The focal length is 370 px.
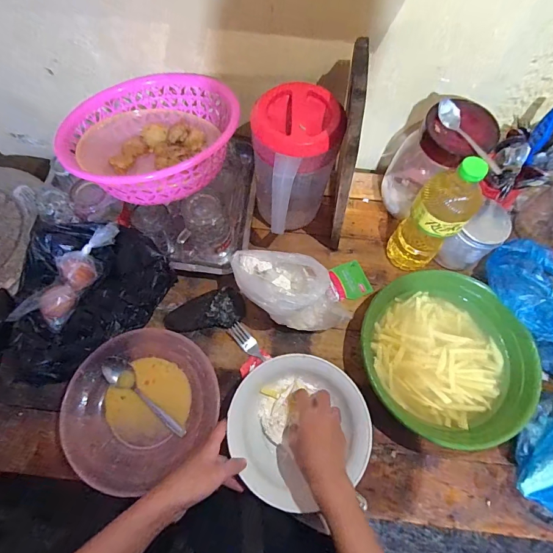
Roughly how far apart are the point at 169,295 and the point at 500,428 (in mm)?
531

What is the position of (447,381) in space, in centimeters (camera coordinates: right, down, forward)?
(25.2, 15.4, 55.5)

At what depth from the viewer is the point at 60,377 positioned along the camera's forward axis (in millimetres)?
558

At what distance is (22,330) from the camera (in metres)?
0.557

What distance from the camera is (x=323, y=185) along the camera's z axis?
1.980 ft

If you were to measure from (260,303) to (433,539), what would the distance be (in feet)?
3.661

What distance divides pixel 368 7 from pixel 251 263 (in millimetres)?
384

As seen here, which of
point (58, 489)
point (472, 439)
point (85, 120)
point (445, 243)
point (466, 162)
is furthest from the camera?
point (58, 489)

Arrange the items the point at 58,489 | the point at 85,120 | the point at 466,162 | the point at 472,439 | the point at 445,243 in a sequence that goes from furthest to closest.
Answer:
the point at 58,489 > the point at 445,243 > the point at 85,120 > the point at 472,439 > the point at 466,162

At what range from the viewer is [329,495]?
0.422 metres

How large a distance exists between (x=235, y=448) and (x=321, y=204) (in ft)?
1.368

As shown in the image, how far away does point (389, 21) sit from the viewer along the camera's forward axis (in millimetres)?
490

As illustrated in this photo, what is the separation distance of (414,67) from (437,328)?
1.320 feet

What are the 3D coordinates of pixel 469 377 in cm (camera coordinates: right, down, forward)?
(28.2, 14.8, 55.4)

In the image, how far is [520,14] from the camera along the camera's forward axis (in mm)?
468

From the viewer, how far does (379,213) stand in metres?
0.705

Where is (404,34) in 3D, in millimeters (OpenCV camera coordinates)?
(179, -339, 505)

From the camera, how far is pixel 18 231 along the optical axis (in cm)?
71.7

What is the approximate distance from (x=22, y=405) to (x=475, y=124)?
0.800 m

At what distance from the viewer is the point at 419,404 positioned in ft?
1.799

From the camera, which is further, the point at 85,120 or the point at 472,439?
the point at 85,120

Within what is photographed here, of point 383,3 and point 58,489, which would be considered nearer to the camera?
point 383,3
